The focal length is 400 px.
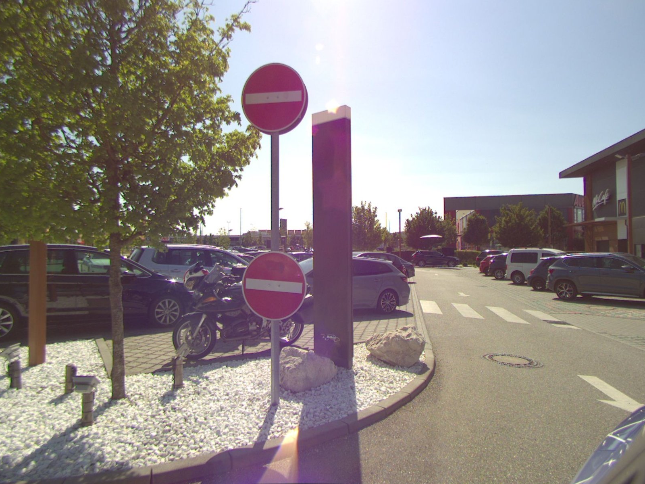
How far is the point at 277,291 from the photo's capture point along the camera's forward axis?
6.01 metres

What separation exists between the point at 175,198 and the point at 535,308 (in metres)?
11.9

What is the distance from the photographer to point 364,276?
395 inches

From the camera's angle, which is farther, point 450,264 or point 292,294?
point 450,264

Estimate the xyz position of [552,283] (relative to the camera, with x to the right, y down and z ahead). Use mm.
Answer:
(8447, 1462, 15308)

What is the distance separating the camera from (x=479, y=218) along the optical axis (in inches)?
2923

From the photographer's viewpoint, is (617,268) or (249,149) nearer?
(249,149)

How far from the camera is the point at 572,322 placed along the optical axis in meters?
10.2

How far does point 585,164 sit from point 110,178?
139 ft

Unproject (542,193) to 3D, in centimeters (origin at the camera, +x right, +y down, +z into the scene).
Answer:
(4243, -908, 8017)

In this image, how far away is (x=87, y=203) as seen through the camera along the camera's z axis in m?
3.38

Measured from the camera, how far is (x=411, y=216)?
4876 centimetres

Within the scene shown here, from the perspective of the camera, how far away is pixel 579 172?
40487 millimetres

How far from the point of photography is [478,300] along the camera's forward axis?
14.0 m

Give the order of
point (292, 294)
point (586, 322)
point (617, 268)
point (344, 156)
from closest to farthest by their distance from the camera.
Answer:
point (344, 156)
point (292, 294)
point (586, 322)
point (617, 268)

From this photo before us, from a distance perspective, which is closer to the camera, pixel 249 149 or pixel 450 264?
pixel 249 149

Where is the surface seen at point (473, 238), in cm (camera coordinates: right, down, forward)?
(2763, -72, 7553)

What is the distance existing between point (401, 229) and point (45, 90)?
142 ft

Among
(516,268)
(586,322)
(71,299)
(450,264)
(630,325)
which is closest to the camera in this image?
(71,299)

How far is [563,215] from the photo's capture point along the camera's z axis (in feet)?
242

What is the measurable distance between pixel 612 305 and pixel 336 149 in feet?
41.0

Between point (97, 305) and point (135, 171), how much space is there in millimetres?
4901

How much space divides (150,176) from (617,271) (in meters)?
15.1
